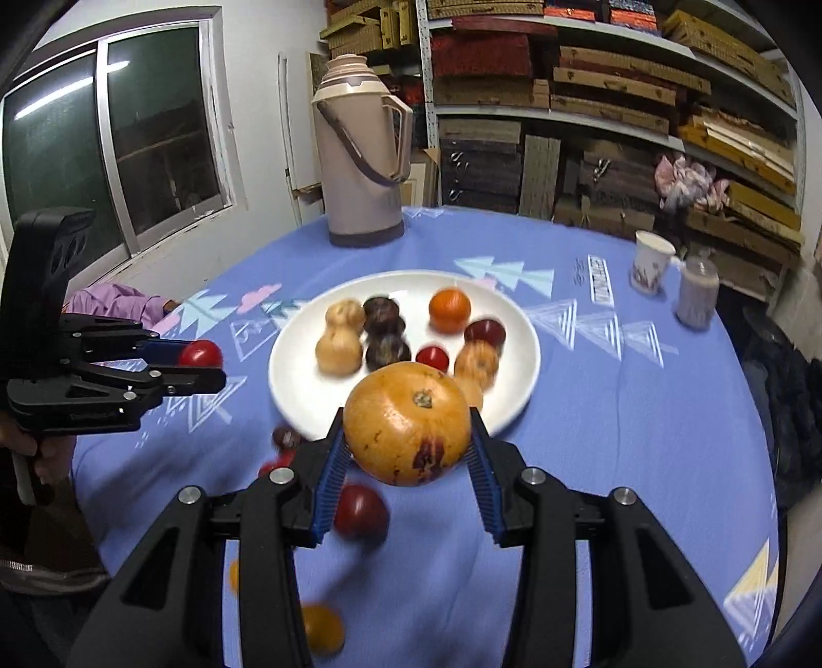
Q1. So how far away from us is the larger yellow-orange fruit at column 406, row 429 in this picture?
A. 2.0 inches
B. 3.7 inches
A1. B

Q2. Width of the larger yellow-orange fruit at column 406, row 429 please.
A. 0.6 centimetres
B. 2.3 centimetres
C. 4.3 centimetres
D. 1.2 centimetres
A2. C

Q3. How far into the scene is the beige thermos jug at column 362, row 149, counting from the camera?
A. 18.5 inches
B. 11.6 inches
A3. A

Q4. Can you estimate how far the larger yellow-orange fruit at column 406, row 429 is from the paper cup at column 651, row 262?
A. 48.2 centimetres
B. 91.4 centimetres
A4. A

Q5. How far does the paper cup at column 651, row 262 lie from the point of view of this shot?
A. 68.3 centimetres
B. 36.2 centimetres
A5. B

